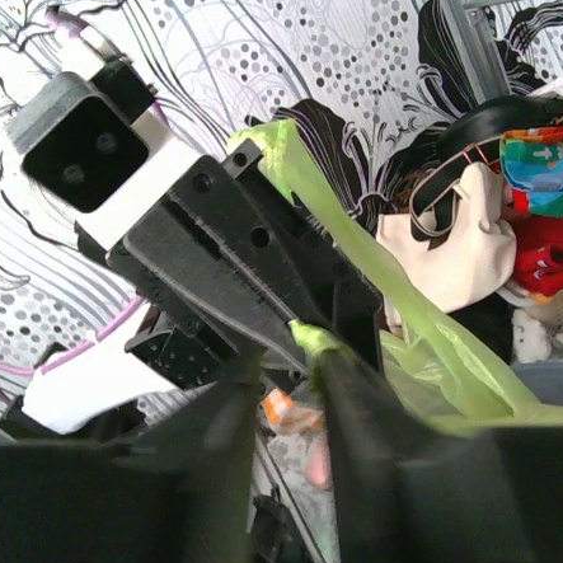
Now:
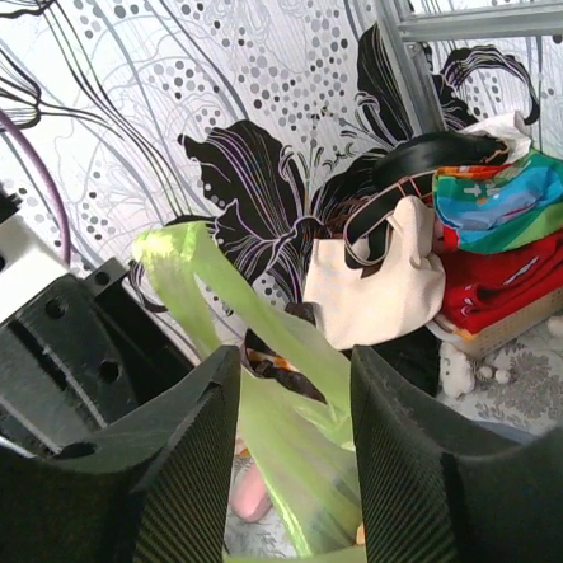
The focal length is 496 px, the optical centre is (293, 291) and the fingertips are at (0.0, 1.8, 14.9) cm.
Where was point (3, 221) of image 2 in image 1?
[142, 112]
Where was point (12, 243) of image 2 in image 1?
[152, 134]
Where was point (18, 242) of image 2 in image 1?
[157, 134]
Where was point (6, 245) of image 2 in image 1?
[148, 136]
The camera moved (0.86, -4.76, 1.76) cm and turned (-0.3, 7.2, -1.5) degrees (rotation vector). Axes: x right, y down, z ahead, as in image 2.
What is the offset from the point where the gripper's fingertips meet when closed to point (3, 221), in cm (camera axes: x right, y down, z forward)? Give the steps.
In image 1: (142, 112)
Lens distortion: small
With the camera's turn undone = (142, 112) rotated by (0.3, -7.2, 1.5) degrees = (76, 96)
Disparity in y = 96 - 221 = -125 px
Pixels from centre = 96 - 291 = -195 px
Depth = (focal length · move down - pixels from centre · move ahead) / disparity = (496 · (-4.76) - (-195) · 1.76) / (-125) = (-2360.96 - (-343.2)) / (-125) = -2017.76 / (-125) = 16.1 cm
Right of the camera = (x - centre x) · depth / focal length = (3 - 293) · 16.1 / 496 = -9.4 cm
Down from the camera = (y - centre y) · depth / focal length = (221 - 291) · 16.1 / 496 = -2.3 cm
From the fingertips = (right, down, depth) - fingertips = (-9.4, -2.3, 16.1) - (0.0, 1.8, 14.9) = (-9.4, -4.1, 1.2) cm
Between the fingers? no
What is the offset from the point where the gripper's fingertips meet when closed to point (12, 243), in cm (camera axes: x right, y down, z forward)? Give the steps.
In image 1: (152, 134)
Lens distortion: small
With the camera's turn undone = (152, 134) rotated by (0.3, -7.2, 1.5) degrees = (86, 119)
Disparity in y = 119 - 243 = -124 px
Pixels from centre = 119 - 291 = -172 px
Depth = (focal length · move down - pixels from centre · move ahead) / disparity = (496 · (-4.76) - (-172) · 1.76) / (-124) = (-2360.96 - (-302.72)) / (-124) = -2058.24 / (-124) = 16.6 cm
Right of the camera = (x - centre x) · depth / focal length = (12 - 293) · 16.6 / 496 = -9.4 cm
Down from the camera = (y - centre y) · depth / focal length = (243 - 291) · 16.6 / 496 = -1.6 cm
From the fingertips = (right, down, depth) - fingertips = (-9.4, -1.6, 16.6) - (0.0, 1.8, 14.9) = (-9.4, -3.4, 1.7) cm
Between the fingers? no
